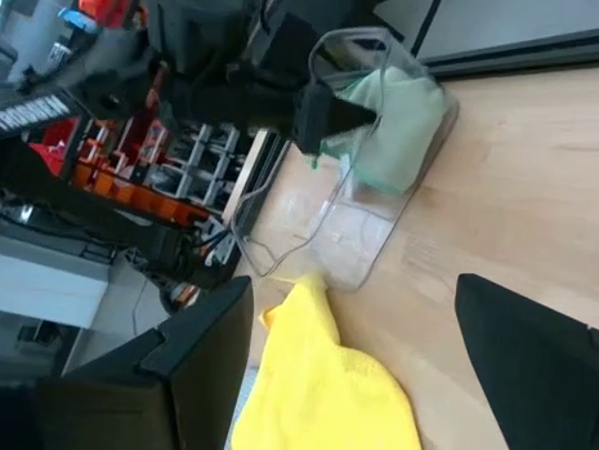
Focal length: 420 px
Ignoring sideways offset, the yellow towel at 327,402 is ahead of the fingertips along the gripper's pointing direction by 20.6 cm.
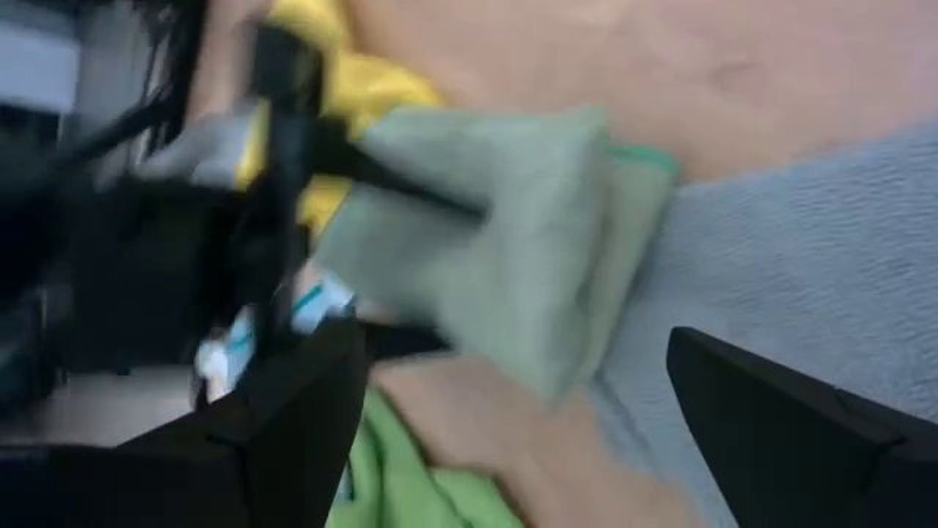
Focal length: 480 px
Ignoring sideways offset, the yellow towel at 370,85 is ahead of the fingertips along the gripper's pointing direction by 21.0 cm.
